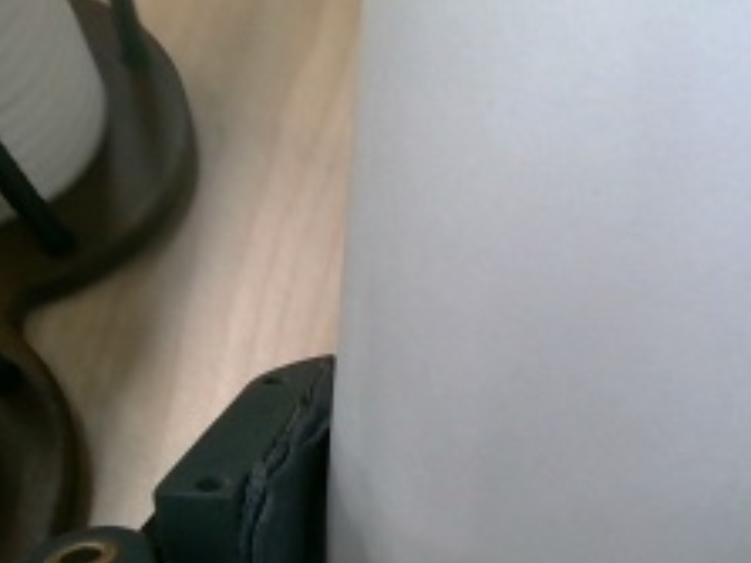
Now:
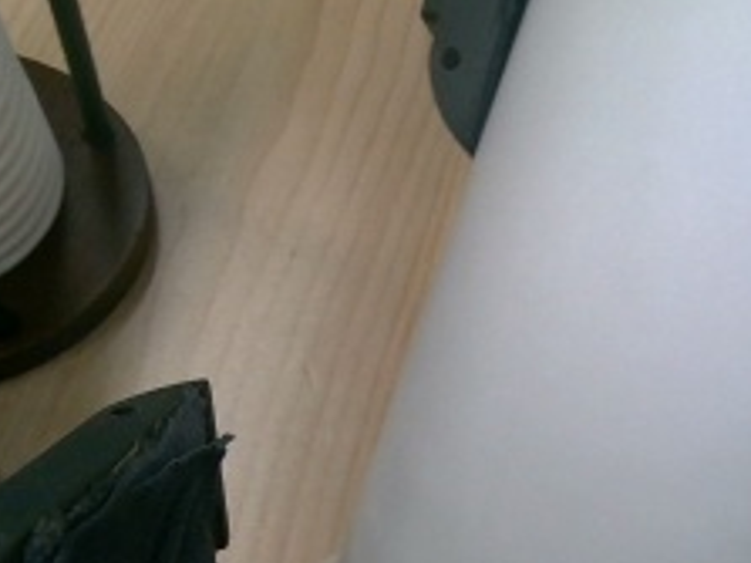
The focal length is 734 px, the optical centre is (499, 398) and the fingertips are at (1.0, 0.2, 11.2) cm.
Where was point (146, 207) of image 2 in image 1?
[185, 127]
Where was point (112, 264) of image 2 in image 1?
[155, 182]
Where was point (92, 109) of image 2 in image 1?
[130, 35]
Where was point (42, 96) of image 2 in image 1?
[78, 22]
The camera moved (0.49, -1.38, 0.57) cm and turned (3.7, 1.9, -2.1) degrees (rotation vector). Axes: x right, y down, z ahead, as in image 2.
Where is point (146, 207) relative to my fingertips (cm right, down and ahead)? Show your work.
In image 1: (185, 127)
Lens distortion: small
With the camera's turn undone = (185, 127) rotated by (-3.7, -1.9, 2.1) degrees = (172, 165)
Disparity in y = 165 − 207 = -42 px
Pixels from centre = 165 − 398 = -233 px
Depth = (focal length × move down − pixels from centre × move ahead) ÷ disparity = (734 × (-1.38) − (-233) × 0.57) ÷ (-42) = (-1012.92 − (-132.81)) ÷ (-42) = -880.11 ÷ (-42) = 21.0 cm
Right of the camera = (x − centre x) × depth ÷ focal length = (146 − 499) × 21.0 ÷ 734 = -10.1 cm
Down from the camera = (y − centre y) × depth ÷ focal length = (207 − 398) × 21.0 ÷ 734 = -5.5 cm
Offset = (right, down, depth) − fingertips = (-10.1, -5.5, 21.0) − (1.0, 0.2, 11.2) = (-11.1, -5.7, 9.8) cm
Between the fingers? no
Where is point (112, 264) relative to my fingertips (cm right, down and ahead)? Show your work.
In image 1: (155, 182)
Lens distortion: small
With the camera's turn undone = (155, 182) rotated by (-3.7, -1.9, 2.1) degrees = (138, 217)
Disparity in y = 217 − 264 = -47 px
Pixels from centre = 217 − 398 = -181 px
Depth = (focal length × move down − pixels from centre × move ahead) ÷ disparity = (734 × (-1.38) − (-181) × 0.57) ÷ (-47) = (-1012.92 − (-103.17)) ÷ (-47) = -909.75 ÷ (-47) = 19.4 cm
Right of the camera = (x − centre x) × depth ÷ focal length = (112 − 499) × 19.4 ÷ 734 = -10.2 cm
Down from the camera = (y − centre y) × depth ÷ focal length = (264 − 398) × 19.4 ÷ 734 = -3.5 cm
Offset = (right, down, depth) − fingertips = (-10.2, -3.5, 19.4) − (1.0, 0.2, 11.2) = (-11.2, -3.7, 8.2) cm
Between the fingers? no
